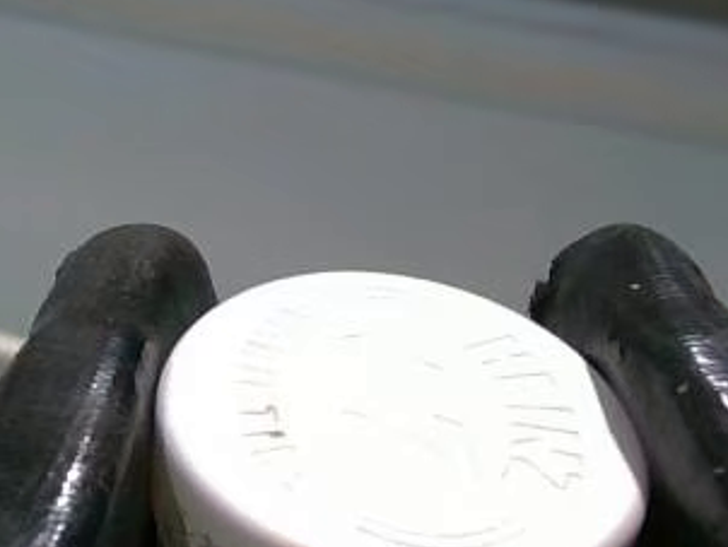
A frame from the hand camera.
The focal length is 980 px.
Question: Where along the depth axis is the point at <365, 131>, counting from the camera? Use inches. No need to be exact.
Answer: 10 inches

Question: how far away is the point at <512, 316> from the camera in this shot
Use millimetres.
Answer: 84 millimetres

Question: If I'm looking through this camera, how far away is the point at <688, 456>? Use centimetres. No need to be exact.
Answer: 7 centimetres

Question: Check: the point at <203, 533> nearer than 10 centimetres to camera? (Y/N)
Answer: Y

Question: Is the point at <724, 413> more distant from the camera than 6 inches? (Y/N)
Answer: N

